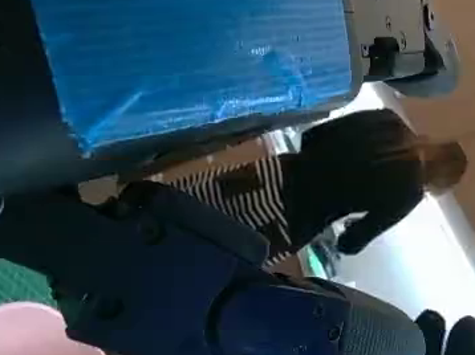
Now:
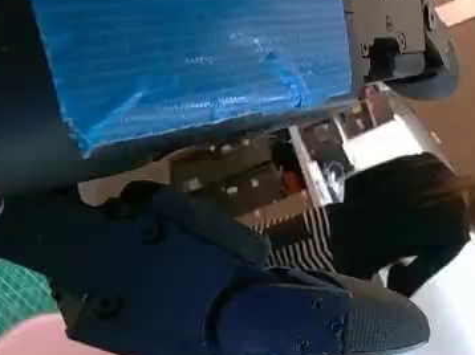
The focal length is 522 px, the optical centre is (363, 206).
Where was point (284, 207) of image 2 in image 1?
[237, 154]
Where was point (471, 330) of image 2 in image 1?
[419, 285]
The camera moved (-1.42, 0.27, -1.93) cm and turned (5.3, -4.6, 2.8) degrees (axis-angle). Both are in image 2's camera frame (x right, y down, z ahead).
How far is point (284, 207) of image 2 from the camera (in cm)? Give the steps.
In image 1: (237, 154)
Lens distortion: small
Without the rotation = (237, 154) rotated by (-5.3, 4.6, -2.8) degrees = (280, 208)
Parallax in x = 280 - 284 = -4 px, too small to triangulate
Depth ~ 272.8 cm
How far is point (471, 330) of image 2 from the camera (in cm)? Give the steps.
In image 1: (419, 285)
Lens distortion: small
Without the rotation = (419, 285) rotated by (-5.3, 4.6, -2.8) degrees = (468, 333)
Parallax in x = 468 - 471 = -3 px, too small to triangulate
Depth ~ 224.9 cm
